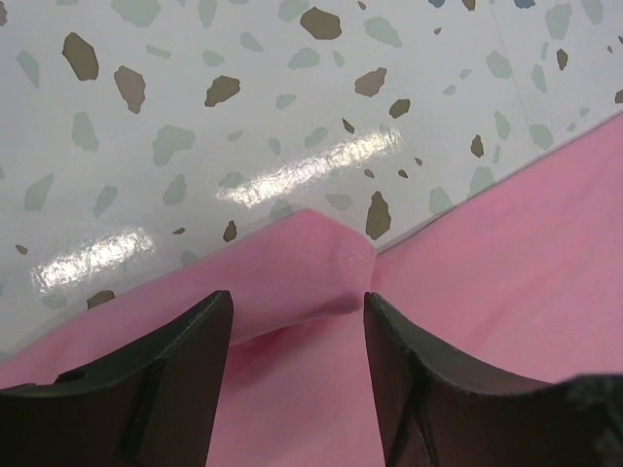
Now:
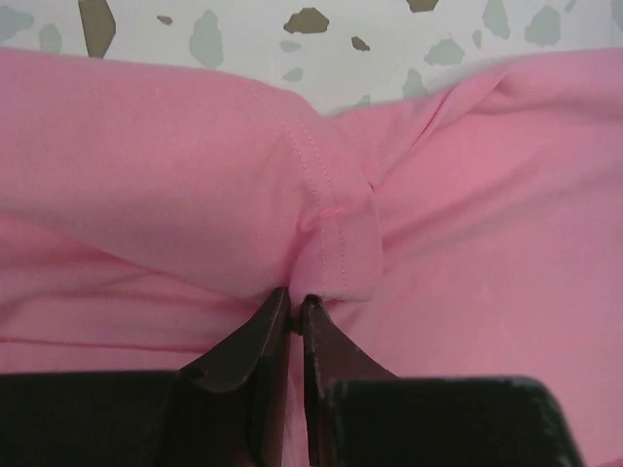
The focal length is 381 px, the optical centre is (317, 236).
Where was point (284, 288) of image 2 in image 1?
moved
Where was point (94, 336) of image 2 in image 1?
out of view
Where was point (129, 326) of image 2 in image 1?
out of view
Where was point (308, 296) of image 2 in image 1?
moved
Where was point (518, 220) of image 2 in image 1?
[508, 348]
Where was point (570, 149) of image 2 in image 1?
[533, 273]
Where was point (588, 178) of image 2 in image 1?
[553, 286]
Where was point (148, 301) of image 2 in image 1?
out of view
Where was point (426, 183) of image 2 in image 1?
hidden
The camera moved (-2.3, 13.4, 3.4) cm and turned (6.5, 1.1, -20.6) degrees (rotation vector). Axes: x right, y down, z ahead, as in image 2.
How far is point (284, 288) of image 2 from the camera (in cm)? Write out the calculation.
Same point in image 1: it moved, so can't triangulate
Depth ≈ 14.4 cm
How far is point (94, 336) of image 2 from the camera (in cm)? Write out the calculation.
Same point in image 1: out of view, so can't triangulate
Depth ≈ 13.4 cm
